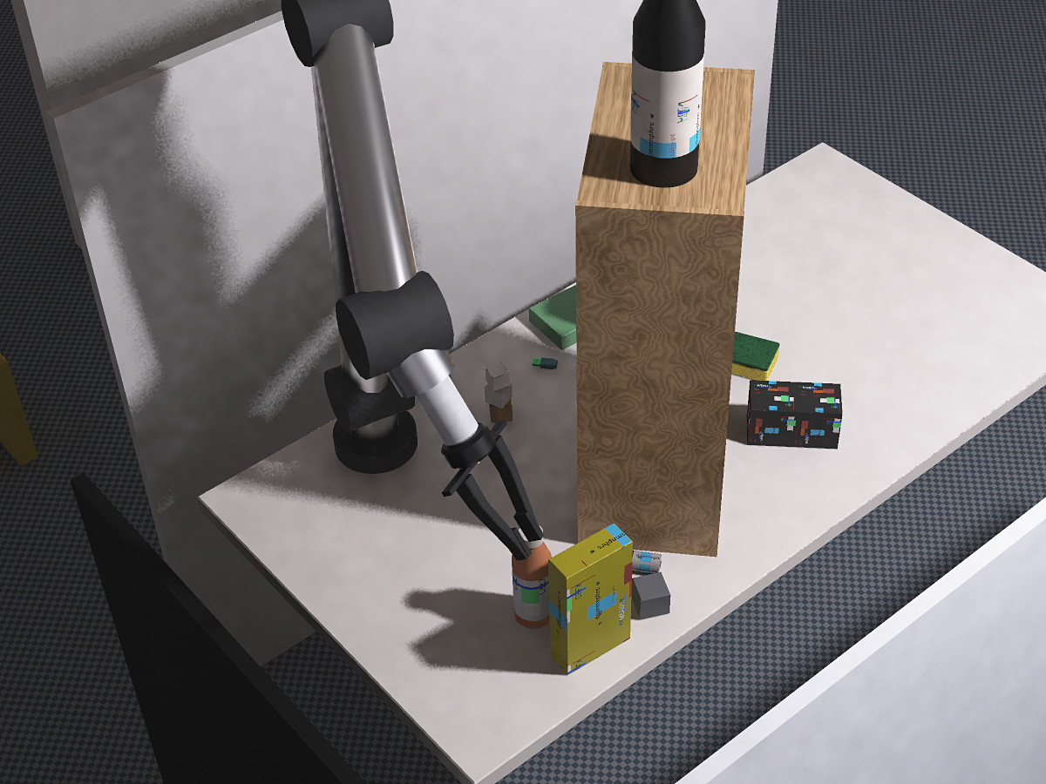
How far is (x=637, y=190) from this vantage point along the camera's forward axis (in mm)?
1865

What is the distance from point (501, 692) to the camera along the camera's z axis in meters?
2.063

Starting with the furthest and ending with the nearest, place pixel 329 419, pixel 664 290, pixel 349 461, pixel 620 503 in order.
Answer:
1. pixel 329 419
2. pixel 349 461
3. pixel 620 503
4. pixel 664 290

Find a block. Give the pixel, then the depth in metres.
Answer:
(497,376), 2.350 metres

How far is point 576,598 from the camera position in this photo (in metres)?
1.990

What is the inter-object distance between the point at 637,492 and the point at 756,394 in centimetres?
28.4

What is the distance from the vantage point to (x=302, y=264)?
2410 millimetres

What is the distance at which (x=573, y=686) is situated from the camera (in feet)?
6.784

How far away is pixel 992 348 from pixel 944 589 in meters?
0.763

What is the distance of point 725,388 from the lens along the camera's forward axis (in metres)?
2.003

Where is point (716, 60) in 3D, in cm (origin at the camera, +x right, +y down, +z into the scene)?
(31.9, -54.8, 279.3)

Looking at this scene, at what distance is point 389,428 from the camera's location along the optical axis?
232.0cm

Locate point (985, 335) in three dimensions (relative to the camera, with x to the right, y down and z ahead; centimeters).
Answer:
(68.7, -8.4, 251.0)

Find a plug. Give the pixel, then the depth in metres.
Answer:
[546,363], 2.478 metres

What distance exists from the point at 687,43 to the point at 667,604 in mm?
738

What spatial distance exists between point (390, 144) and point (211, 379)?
2.364 ft

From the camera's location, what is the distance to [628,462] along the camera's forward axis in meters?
2.113

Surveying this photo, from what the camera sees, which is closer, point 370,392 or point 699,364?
point 699,364

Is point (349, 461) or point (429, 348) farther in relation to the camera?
point (349, 461)
